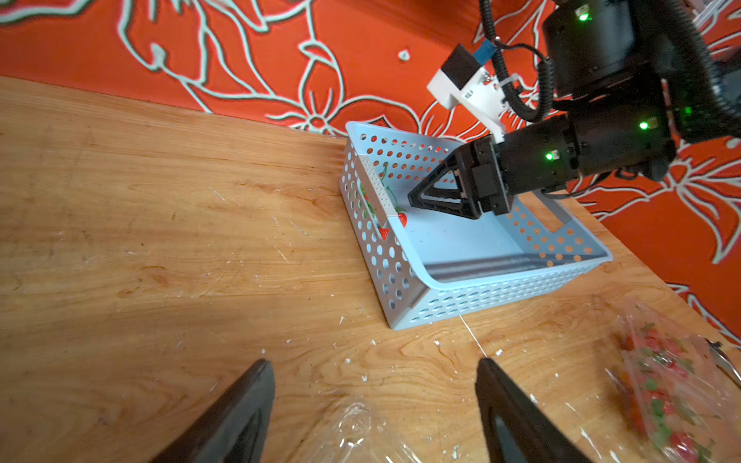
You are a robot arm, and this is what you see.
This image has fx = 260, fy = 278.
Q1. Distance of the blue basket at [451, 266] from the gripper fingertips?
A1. about 241 mm

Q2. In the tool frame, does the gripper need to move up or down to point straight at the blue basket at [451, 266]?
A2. down

